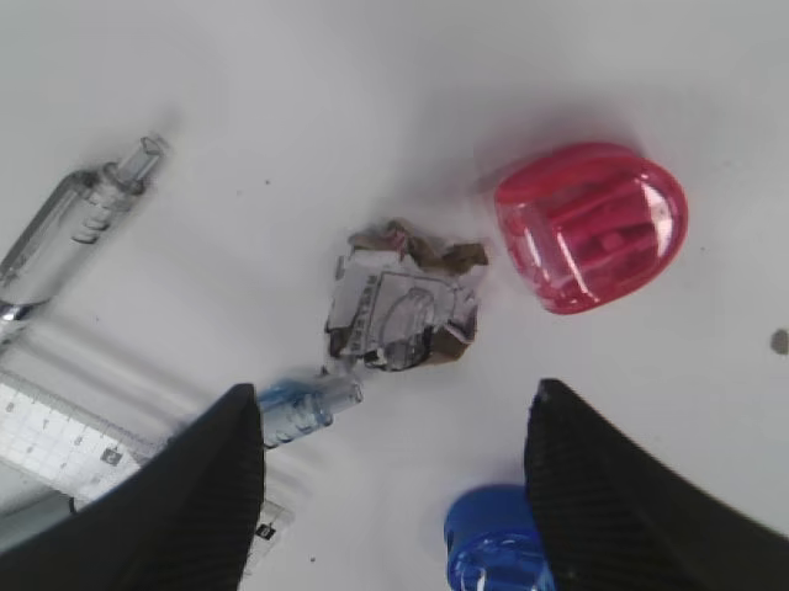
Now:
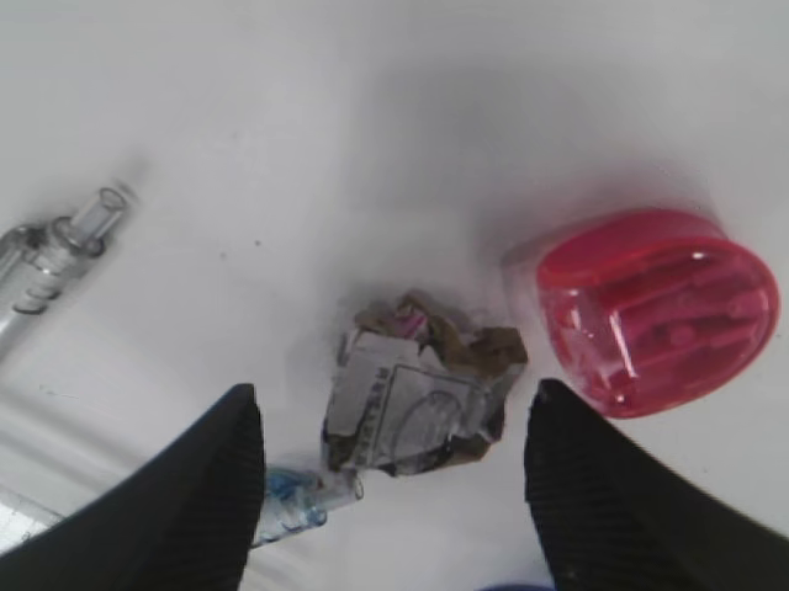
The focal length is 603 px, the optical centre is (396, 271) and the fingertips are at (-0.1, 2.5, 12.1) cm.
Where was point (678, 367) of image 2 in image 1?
[611, 268]
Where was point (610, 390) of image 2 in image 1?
[558, 290]
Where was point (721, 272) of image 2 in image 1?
[638, 186]
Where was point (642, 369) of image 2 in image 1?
[583, 272]
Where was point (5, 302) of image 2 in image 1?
[65, 233]
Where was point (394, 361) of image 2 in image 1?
[380, 269]
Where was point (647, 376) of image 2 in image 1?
[588, 277]
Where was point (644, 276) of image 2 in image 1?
[578, 192]
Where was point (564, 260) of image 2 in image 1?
[515, 183]
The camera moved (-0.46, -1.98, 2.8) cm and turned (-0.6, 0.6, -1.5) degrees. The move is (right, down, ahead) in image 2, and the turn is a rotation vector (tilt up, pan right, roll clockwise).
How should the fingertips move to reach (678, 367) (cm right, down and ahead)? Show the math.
Same point in image 1: (611, 268)
Lens distortion: small
Without the rotation = (611, 268) rotated by (0.6, -0.6, 1.5) degrees = (604, 267)
Disparity in y = 267 - 367 = -100 px
Pixels from centre = 267 - 271 = -4 px
Depth = (focal length * move down - pixels from centre * move ahead) / disparity = (603 * (-1.98) - (-4) * 2.8) / (-100) = (-1193.94 - (-11.2)) / (-100) = -1182.74 / (-100) = 11.8 cm
Right of the camera = (x - centre x) * depth / focal length = (678 - 396) * 11.8 / 603 = 5.5 cm
Down from the camera = (y - centre y) * depth / focal length = (367 - 271) * 11.8 / 603 = 1.9 cm
From the fingertips = (right, down, depth) - fingertips = (5.5, 1.9, 11.8) - (-0.1, 2.5, 12.1) = (5.6, -0.6, -0.3) cm
Between the fingers? no
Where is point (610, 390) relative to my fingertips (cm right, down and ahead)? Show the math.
Same point in image 1: (558, 290)
Lens distortion: small
Without the rotation = (558, 290) rotated by (0.6, -0.6, 1.5) degrees = (551, 288)
Disparity in y = 288 - 390 = -102 px
Pixels from centre = 288 - 271 = 17 px
Depth = (focal length * move down - pixels from centre * move ahead) / disparity = (603 * (-1.98) - 17 * 2.8) / (-102) = (-1193.94 - 47.6) / (-102) = -1241.54 / (-102) = 12.2 cm
Right of the camera = (x - centre x) * depth / focal length = (610 - 396) * 12.2 / 603 = 4.3 cm
Down from the camera = (y - centre y) * depth / focal length = (390 - 271) * 12.2 / 603 = 2.4 cm
From the fingertips = (right, down, depth) - fingertips = (4.3, 2.4, 12.2) - (-0.1, 2.5, 12.1) = (4.4, -0.1, 0.1) cm
Between the fingers? maybe
